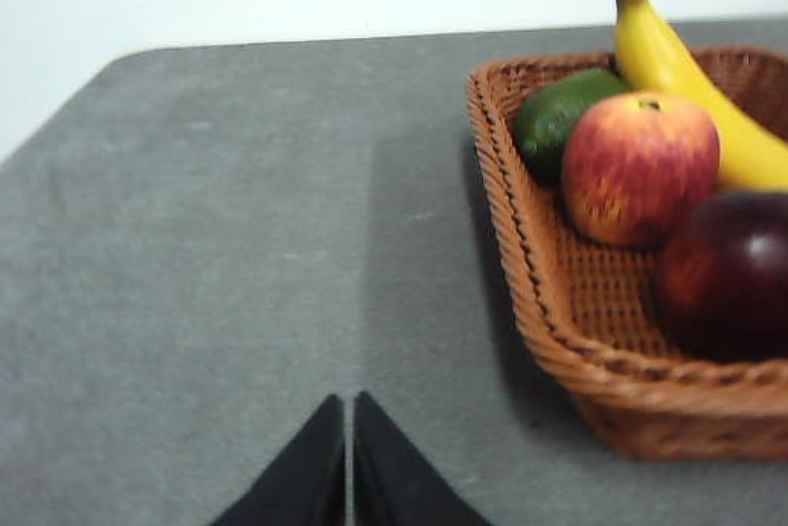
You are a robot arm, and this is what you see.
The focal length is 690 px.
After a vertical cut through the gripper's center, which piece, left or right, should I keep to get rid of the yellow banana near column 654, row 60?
Left.
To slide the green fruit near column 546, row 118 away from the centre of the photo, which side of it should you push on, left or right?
Left.
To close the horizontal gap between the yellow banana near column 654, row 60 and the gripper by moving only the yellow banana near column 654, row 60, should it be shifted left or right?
Left.
